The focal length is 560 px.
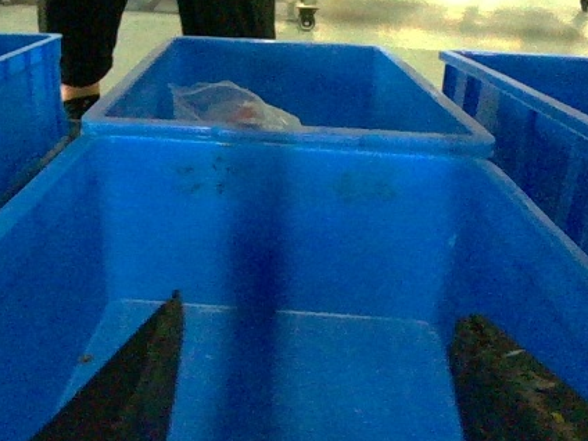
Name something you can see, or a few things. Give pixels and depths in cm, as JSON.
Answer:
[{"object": "deep blue tote", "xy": [254, 207], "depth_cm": 45.3}, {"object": "plastic bag", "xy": [225, 104], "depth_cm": 68.3}]

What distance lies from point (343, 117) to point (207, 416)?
2.003 ft

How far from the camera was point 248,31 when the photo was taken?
3.542 feet

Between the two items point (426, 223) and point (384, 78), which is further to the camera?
point (384, 78)

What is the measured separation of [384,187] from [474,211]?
69mm

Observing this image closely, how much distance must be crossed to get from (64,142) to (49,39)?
0.16 meters

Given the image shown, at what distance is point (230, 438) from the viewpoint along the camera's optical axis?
373mm

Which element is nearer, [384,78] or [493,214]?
[493,214]

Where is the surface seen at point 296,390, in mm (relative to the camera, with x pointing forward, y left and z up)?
(419, -1, -125)

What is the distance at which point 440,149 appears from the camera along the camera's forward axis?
17.59 inches

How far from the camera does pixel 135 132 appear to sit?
0.43 meters

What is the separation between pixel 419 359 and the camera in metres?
0.46

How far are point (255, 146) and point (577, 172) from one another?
300mm

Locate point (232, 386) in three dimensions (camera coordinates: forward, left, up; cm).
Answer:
(41.3, 4.6, -12.2)

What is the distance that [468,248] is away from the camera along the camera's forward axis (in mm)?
439

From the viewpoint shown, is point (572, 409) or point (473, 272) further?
point (473, 272)

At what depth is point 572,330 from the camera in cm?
29.7

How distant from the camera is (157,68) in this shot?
0.70 metres
